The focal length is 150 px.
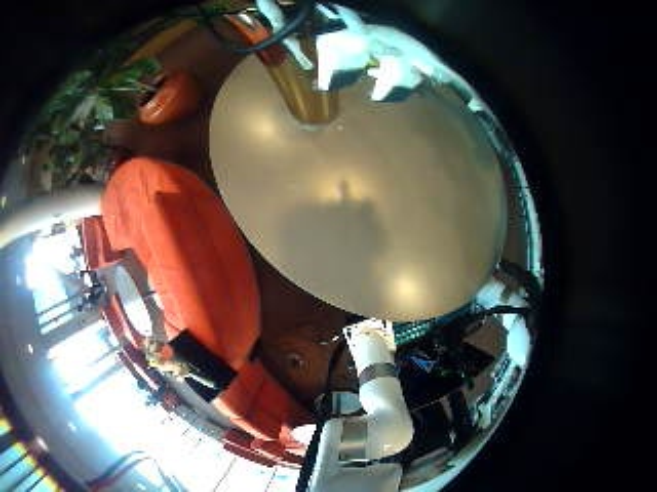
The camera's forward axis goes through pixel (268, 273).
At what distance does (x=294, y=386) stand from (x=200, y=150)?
2679 millimetres

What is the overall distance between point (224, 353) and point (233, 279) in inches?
16.66

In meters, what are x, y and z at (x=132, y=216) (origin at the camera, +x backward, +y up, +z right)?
(-1.010, 0.493, -1.178)

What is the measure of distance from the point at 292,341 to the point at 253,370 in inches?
19.20

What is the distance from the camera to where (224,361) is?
0.725 metres

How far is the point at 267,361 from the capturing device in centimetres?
147.3

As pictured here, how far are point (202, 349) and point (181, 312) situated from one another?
0.719ft

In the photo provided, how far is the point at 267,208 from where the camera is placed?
0.994 ft

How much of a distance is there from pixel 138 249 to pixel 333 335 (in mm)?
1816

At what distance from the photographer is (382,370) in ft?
0.769

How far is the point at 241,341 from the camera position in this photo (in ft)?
3.041

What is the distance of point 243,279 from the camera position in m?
1.013

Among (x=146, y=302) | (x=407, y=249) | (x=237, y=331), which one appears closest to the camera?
(x=407, y=249)

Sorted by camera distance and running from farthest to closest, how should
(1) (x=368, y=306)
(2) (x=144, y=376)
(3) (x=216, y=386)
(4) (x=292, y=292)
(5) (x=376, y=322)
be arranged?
(2) (x=144, y=376), (4) (x=292, y=292), (3) (x=216, y=386), (5) (x=376, y=322), (1) (x=368, y=306)

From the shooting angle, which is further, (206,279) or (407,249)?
(206,279)

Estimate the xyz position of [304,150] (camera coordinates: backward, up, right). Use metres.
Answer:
(-0.242, 0.236, 0.072)

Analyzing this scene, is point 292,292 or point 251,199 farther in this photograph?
point 292,292

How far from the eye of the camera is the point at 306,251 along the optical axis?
0.301 metres

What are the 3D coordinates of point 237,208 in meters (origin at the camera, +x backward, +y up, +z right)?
(-0.326, 0.145, -0.069)

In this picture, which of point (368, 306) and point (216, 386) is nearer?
point (368, 306)

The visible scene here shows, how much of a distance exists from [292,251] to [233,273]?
26.33 inches

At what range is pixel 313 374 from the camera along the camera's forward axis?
133.5cm

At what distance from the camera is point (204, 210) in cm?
86.2
